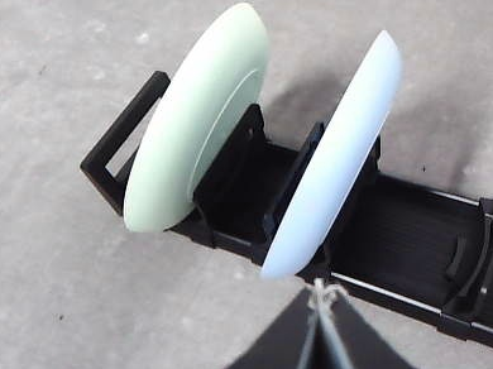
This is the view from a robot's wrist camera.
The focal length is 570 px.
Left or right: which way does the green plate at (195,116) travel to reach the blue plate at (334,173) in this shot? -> Right.
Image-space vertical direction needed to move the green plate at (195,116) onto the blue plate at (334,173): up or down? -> Down.
